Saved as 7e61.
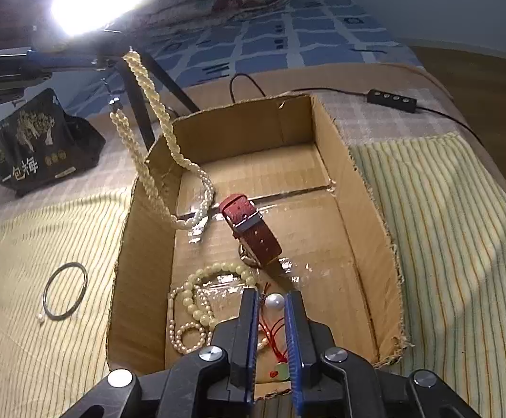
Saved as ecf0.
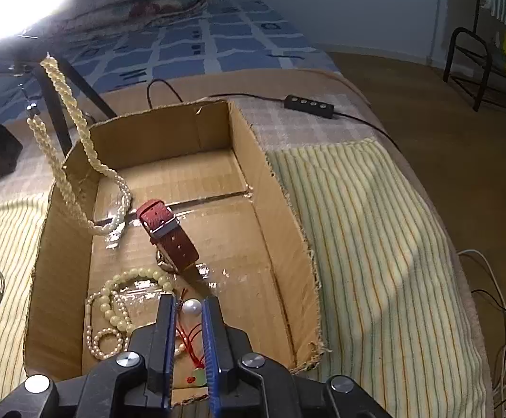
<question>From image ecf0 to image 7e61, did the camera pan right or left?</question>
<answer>left</answer>
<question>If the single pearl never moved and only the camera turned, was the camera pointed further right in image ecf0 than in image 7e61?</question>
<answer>yes</answer>
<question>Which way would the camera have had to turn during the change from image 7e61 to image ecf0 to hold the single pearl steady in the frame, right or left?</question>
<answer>left</answer>
